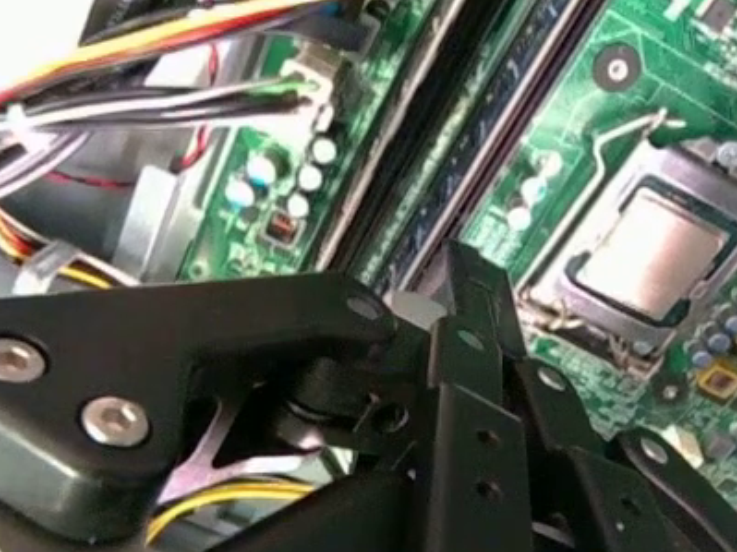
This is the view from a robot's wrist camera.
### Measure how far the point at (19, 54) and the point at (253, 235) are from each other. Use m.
I'd say 0.085 meters.

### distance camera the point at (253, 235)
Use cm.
Maybe 22.2 centimeters.

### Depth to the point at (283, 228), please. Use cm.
Roughly 21.2 centimeters.

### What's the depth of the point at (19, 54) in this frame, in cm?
The camera is 22.2 centimeters from the point at (19, 54).

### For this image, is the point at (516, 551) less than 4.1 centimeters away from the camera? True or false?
False

